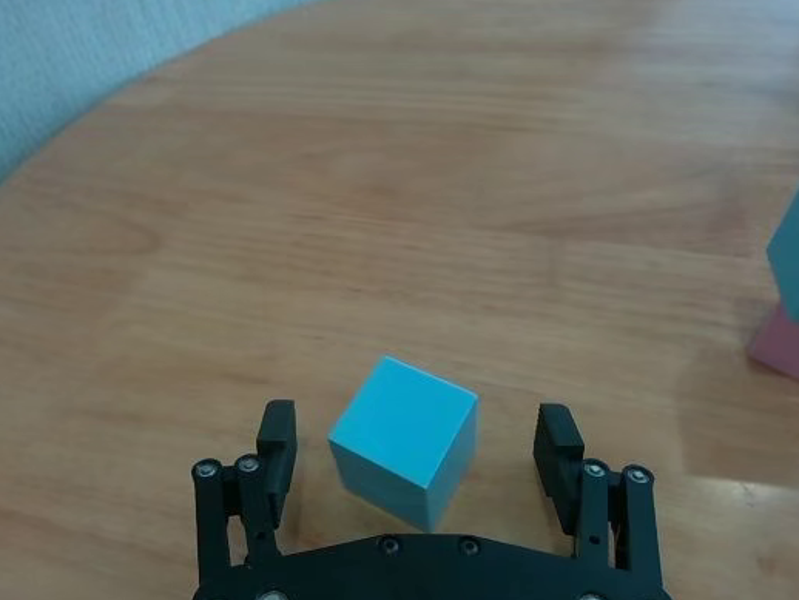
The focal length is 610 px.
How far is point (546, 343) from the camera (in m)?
0.211
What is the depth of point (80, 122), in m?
0.351
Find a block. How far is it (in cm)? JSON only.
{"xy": [404, 440], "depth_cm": 15.6}
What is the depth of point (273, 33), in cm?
41.2
